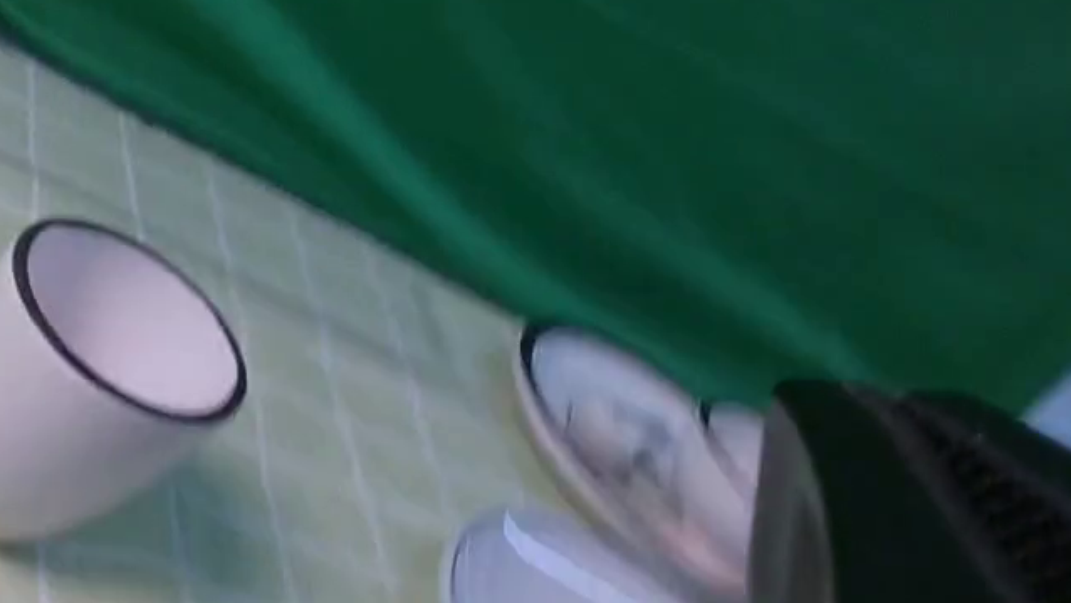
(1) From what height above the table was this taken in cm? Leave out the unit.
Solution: 28.6
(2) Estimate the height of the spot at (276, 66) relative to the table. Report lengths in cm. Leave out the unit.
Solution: 5.0
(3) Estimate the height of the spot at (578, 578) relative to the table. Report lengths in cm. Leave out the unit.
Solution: 1.7
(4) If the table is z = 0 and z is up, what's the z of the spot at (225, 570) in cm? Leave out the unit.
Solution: 0.0
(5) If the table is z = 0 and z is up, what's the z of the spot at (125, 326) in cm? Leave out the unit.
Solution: 5.5
